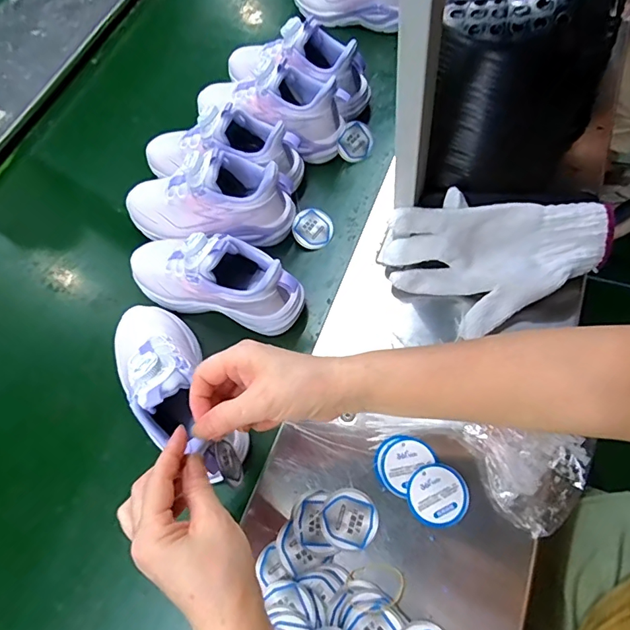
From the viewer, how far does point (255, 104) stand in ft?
1.890

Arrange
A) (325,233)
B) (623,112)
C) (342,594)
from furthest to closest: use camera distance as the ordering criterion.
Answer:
(623,112) > (325,233) > (342,594)

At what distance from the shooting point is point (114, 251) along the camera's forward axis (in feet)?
1.993

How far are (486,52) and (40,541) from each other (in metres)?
0.607

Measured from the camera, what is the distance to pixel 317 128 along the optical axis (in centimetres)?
57.2

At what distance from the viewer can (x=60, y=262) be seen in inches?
24.11

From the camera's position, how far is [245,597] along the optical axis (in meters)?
0.277

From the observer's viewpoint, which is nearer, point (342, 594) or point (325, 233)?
point (342, 594)

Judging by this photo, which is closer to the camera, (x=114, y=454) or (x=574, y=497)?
(x=574, y=497)

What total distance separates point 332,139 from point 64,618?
589 millimetres

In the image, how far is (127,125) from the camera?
0.690 m

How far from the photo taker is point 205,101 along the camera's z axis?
0.638 m

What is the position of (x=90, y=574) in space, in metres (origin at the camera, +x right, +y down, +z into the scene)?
(-0.213, 0.246, 0.433)

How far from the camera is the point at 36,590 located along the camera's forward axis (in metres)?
0.435

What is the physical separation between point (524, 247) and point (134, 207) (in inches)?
17.70

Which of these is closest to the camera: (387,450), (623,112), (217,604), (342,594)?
(217,604)

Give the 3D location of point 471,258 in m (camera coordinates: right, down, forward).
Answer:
(0.154, -0.055, 0.449)

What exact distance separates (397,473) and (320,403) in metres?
0.129

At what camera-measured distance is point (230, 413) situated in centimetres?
32.4

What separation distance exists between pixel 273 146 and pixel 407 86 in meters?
0.239

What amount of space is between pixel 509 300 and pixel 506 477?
16.5 centimetres

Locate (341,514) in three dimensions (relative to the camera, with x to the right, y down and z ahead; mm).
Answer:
(23, 172, 395)
